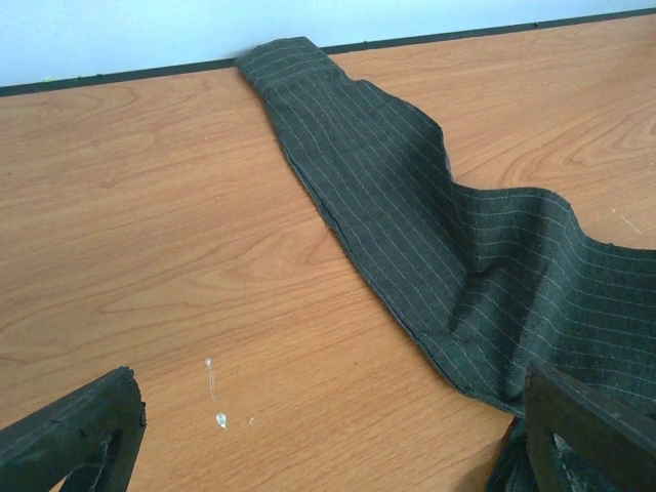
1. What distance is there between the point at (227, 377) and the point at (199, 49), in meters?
0.304 meters
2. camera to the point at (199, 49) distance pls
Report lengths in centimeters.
37.6 centimeters
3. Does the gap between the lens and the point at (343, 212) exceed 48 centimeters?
no
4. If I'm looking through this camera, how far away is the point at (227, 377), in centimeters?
24.1 centimeters
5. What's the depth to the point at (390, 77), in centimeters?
40.9 centimeters
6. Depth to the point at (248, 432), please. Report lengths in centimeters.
22.9 centimeters
